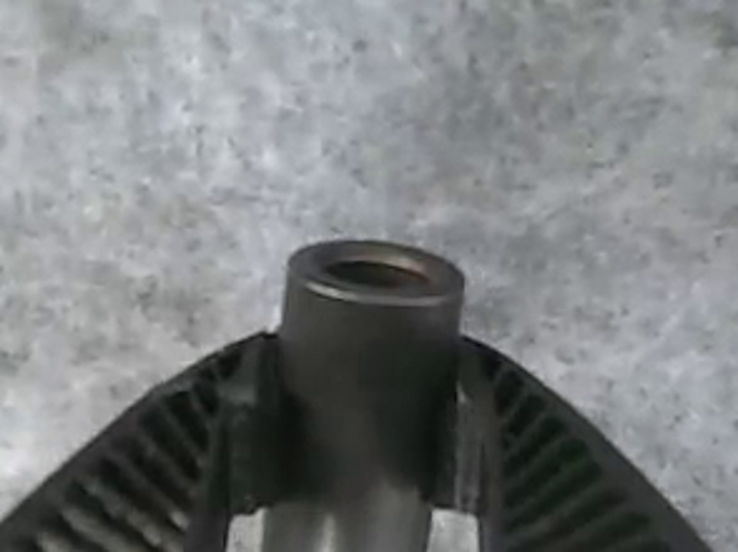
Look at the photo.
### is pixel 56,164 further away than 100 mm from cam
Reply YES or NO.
YES

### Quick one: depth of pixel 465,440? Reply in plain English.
It's roughly 119 mm from the lens.

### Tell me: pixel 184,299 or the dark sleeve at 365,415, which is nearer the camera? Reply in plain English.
The dark sleeve at 365,415 sits closer.

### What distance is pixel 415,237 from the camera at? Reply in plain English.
About 146 mm from the camera.

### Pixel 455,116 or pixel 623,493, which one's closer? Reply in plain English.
The closer one is pixel 623,493.

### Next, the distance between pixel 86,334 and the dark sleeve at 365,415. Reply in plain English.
Straight line: 51 mm.

